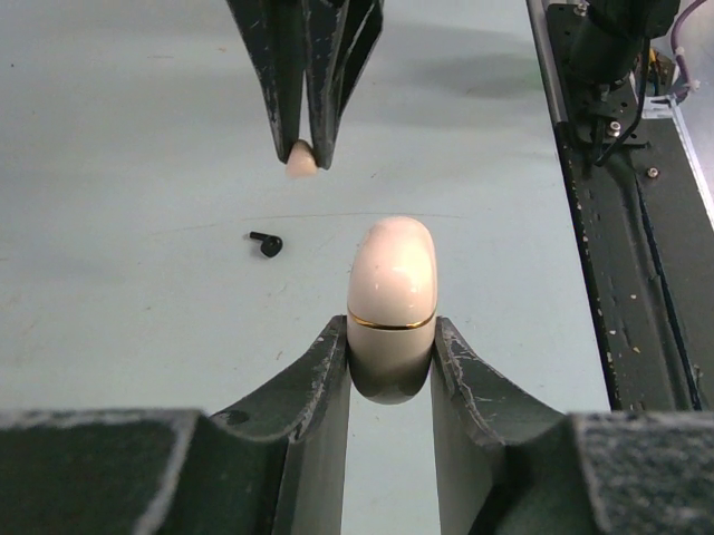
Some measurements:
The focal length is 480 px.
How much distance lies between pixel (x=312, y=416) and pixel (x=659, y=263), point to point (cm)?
Around 39.8 cm.

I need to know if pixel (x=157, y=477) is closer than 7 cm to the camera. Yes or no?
Yes.

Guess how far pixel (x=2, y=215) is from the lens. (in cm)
Around 41.6 cm.

